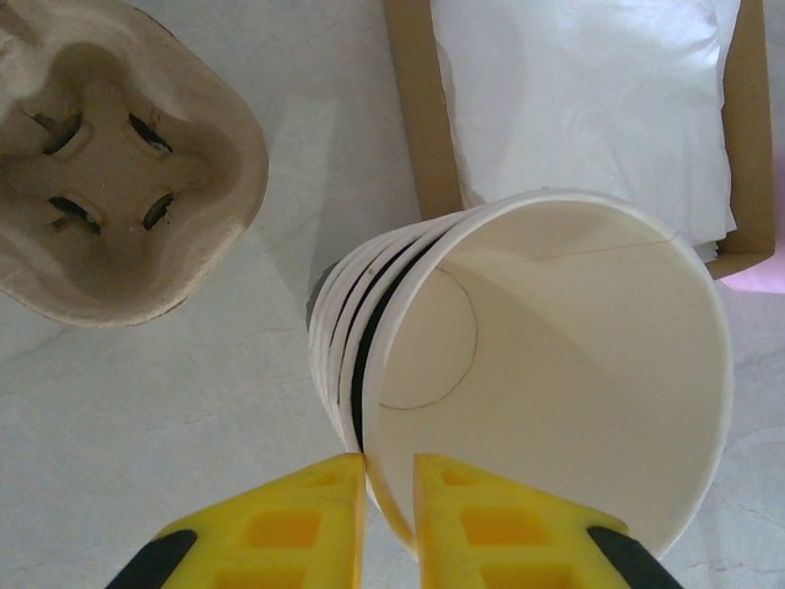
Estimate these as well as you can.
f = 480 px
[INFO] the topmost cream paper cup located at <552, 368> depth along approach from the gripper tips: 66 mm
[INFO] the brown pulp cup carrier located at <123, 160> distance from lens: 211 mm
[INFO] the brown pulp cup carrier located at <123, 160> left/right of gripper: Left
